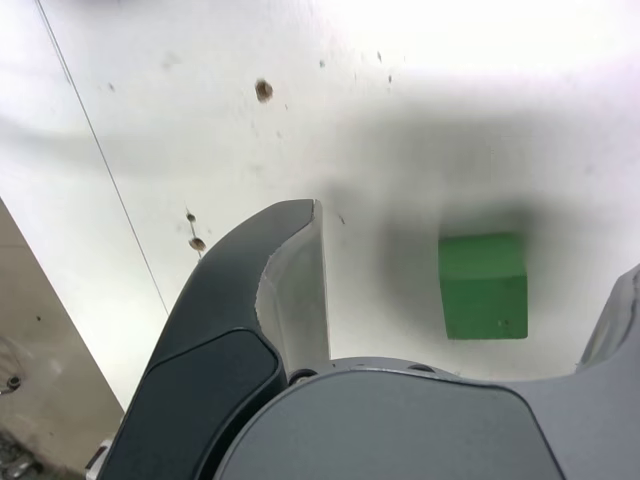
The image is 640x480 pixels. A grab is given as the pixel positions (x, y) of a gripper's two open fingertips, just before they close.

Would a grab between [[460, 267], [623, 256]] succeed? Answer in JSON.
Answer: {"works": false, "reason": "finger_hits_object"}

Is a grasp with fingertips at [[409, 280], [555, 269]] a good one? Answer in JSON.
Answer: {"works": true}

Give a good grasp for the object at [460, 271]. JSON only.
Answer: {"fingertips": [[421, 278], [540, 270]]}

